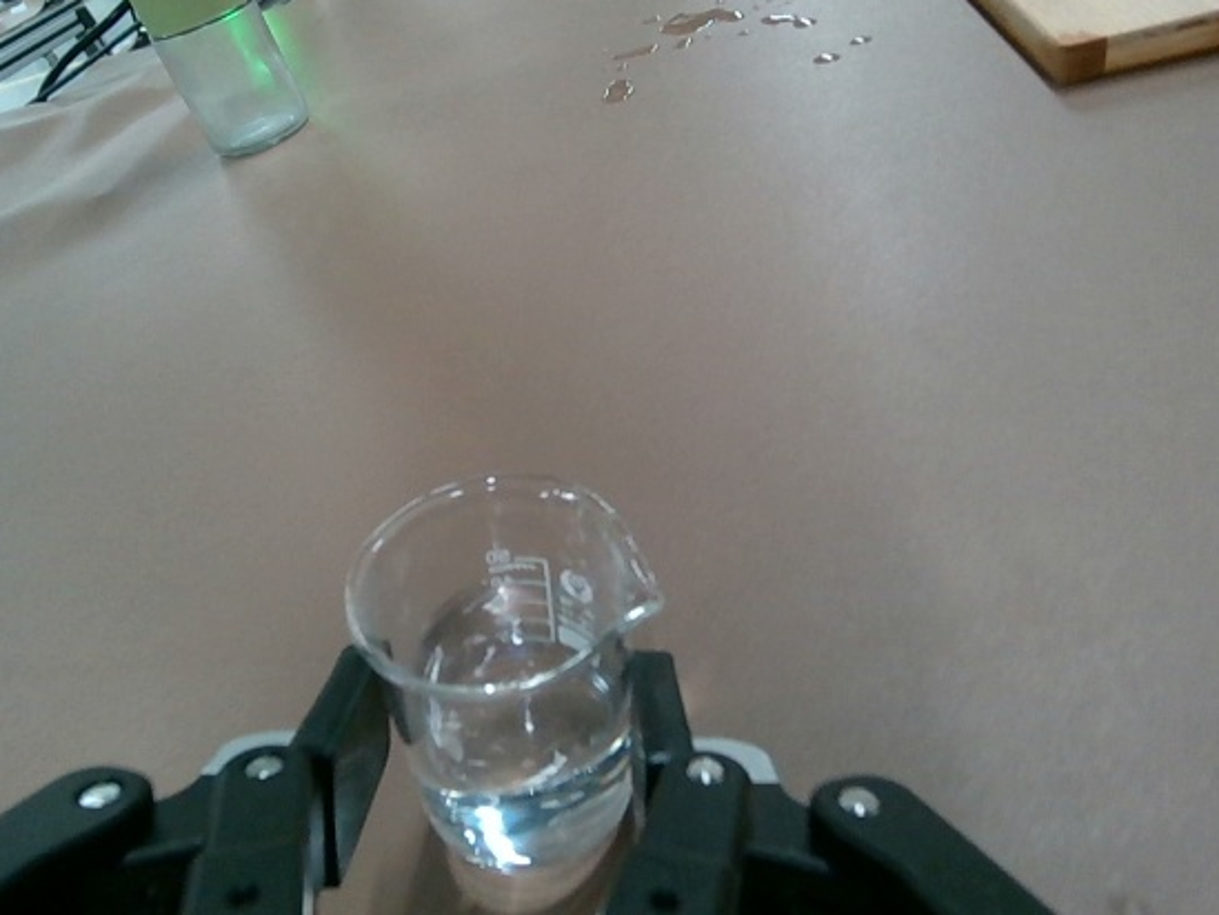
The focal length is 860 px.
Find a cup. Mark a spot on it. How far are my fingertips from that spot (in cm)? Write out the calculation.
Where the fingertips would meet: pixel (513, 698), depth ≈ 16.4 cm
Cup: pixel (498, 594), depth ≈ 16.9 cm
Ahead = object depth − fingertip depth = 16.9 − 16.4 = 0.5 cm
Right of the fingertips ≈ -0.3 cm
Down from the fingertips ≈ -1.9 cm
Distance = √(ahead² + right² + down²) = √(0.5² + (-0.3)² + (-1.9)²) = 2.0 cm
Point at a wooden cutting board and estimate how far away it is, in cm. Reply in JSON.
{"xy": [1093, 3], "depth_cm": 34.5}
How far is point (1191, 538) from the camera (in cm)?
17.7
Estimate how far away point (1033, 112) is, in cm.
32.6
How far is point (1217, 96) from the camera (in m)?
0.300
